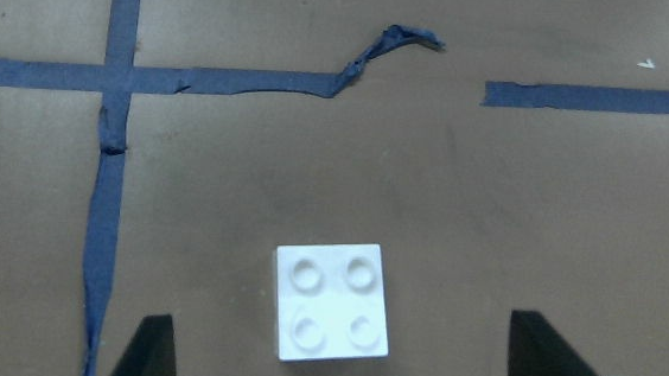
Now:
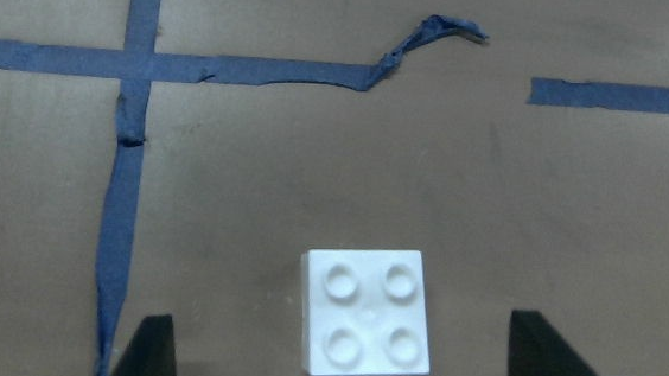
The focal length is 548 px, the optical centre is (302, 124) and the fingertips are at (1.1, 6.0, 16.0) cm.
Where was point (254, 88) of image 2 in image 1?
[227, 97]
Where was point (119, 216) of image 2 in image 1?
[103, 219]
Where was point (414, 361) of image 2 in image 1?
[374, 344]
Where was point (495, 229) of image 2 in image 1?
[451, 222]
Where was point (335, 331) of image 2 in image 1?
[302, 319]
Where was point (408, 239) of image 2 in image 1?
[370, 233]
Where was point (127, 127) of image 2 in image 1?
[109, 137]
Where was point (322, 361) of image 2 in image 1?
[290, 346]
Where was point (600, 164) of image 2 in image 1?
[550, 160]
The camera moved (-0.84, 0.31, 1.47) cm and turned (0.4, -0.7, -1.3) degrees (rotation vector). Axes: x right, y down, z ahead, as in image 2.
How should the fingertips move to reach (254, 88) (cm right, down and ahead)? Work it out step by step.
In image 1: (227, 97)
Lens distortion: small
Without the rotation = (227, 97) rotated by (-0.4, 0.7, 1.3) degrees = (234, 99)
Parallax in x = 234 − 254 = -20 px
Pixels from centre = 234 − 302 = -68 px
Depth = (focal length × move right − pixels from centre × move ahead) ÷ parallax = (548 × (-0.84) − (-68) × 1.47) ÷ (-20) = (-460.32 − (-99.96)) ÷ (-20) = -360.36 ÷ (-20) = 18.0 cm
Right of the camera = (x − centre x) × depth ÷ focal length = (254 − 302) × 18.0 ÷ 548 = -1.6 cm
Down from the camera = (y − centre y) × depth ÷ focal length = (88 − 124) × 18.0 ÷ 548 = -1.2 cm
Offset = (right, down, depth) − fingertips = (-1.6, -1.2, 18.0) − (1.1, 6.0, 16.0) = (-2.7, -7.2, 2.0) cm
Is that point where the fingertips would close? no
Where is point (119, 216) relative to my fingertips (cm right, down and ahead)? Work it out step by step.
In image 1: (103, 219)
Lens distortion: small
Without the rotation = (103, 219) rotated by (-0.4, 0.7, 1.3) degrees = (108, 218)
Parallax in x = 108 − 119 = -11 px
Pixels from centre = 108 − 302 = -194 px
Depth = (focal length × move right − pixels from centre × move ahead) ÷ parallax = (548 × (-0.84) − (-194) × 1.47) ÷ (-11) = (-460.32 − (-285.18)) ÷ (-11) = -175.14 ÷ (-11) = 15.9 cm
Right of the camera = (x − centre x) × depth ÷ focal length = (119 − 302) × 15.9 ÷ 548 = -5.3 cm
Down from the camera = (y − centre y) × depth ÷ focal length = (216 − 124) × 15.9 ÷ 548 = 2.7 cm
Offset = (right, down, depth) − fingertips = (-5.3, 2.7, 15.9) − (1.1, 6.0, 16.0) = (-6.4, -3.3, -0.1) cm
Is that point where the fingertips would close? no
